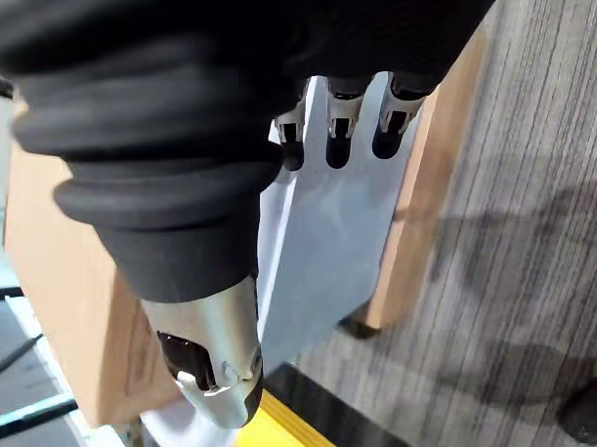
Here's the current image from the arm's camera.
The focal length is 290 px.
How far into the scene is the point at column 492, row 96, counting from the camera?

Approximately 0.501 m.

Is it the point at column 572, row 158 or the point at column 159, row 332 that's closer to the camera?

The point at column 159, row 332.

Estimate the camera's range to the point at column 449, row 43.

Approximately 0.073 m.

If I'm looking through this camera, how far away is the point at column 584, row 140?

Approximately 0.433 m.

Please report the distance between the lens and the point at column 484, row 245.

Approximately 0.502 m.

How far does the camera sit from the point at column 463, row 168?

Approximately 0.523 m.

